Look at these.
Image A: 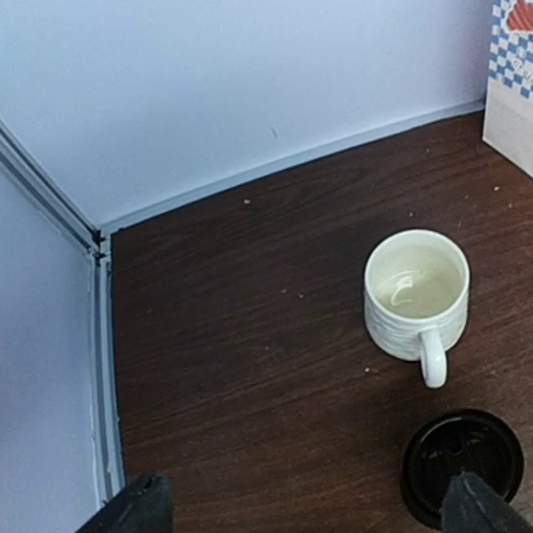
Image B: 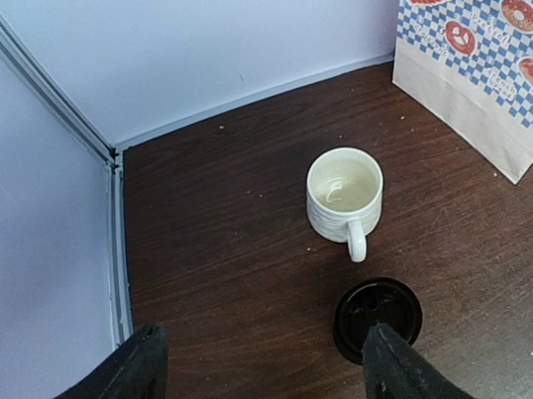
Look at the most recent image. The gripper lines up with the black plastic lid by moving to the right.
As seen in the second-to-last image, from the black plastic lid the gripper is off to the left.
